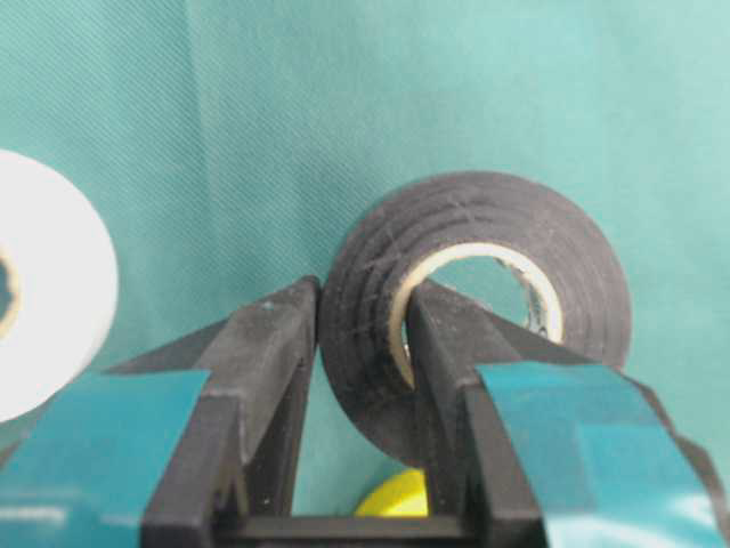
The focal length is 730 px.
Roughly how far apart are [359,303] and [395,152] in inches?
3.21

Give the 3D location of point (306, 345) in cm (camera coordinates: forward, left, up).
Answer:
(13.8, 0.9, -1.5)

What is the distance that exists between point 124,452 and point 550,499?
0.144 feet

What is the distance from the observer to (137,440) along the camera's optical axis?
80 millimetres

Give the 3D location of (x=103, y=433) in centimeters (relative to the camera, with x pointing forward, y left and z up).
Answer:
(8.1, 2.8, -1.8)

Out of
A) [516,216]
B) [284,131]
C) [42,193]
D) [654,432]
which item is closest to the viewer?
[654,432]

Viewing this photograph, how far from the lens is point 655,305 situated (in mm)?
224

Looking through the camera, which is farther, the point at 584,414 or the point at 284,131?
the point at 284,131

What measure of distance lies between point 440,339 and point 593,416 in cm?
3.2

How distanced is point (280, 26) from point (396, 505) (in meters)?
0.141

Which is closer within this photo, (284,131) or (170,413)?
(170,413)

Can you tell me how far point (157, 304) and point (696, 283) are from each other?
165 millimetres

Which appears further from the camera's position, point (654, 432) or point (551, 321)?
point (551, 321)

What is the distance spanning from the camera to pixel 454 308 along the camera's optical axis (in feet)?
0.411

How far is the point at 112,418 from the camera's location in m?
0.086

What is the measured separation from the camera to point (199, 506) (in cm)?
7.0

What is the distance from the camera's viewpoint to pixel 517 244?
0.139m

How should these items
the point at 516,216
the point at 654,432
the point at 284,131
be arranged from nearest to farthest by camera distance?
the point at 654,432 < the point at 516,216 < the point at 284,131

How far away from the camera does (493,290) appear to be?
0.221 m

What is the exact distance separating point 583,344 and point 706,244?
10.6cm

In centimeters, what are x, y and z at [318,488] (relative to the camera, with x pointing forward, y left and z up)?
(22.5, 1.1, -6.8)

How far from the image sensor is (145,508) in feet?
0.227

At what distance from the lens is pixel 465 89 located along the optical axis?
0.213 m
